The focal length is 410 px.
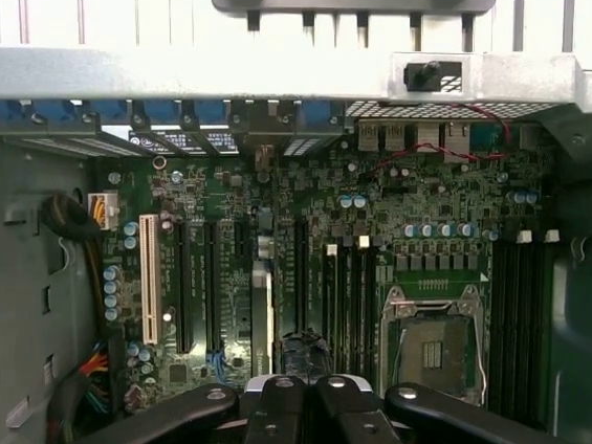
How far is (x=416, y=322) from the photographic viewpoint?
298 mm

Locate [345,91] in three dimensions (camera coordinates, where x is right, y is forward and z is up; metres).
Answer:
(0.016, 0.136, 0.043)

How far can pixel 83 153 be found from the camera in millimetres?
238

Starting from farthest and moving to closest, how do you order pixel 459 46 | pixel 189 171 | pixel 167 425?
pixel 459 46 > pixel 189 171 > pixel 167 425

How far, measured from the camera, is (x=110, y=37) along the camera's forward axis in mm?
287

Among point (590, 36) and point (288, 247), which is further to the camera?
point (590, 36)

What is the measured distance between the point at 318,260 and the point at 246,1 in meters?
0.191

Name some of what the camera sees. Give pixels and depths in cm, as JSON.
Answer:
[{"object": "board", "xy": [294, 240], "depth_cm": 28.6}, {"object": "socket", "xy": [436, 346], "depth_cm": 30.1}]

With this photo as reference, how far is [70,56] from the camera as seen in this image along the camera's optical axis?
0.413 feet

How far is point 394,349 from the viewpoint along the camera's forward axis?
0.977ft

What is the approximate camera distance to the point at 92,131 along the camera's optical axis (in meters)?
0.168

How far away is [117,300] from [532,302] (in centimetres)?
29.5

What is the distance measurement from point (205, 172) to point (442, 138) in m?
0.157

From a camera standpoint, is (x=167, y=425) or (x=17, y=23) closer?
(x=167, y=425)

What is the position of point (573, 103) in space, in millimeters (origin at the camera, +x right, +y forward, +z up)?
(96, 144, 41)

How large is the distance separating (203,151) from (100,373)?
154mm

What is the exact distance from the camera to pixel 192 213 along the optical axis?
280mm

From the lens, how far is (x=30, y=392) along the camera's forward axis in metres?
0.201
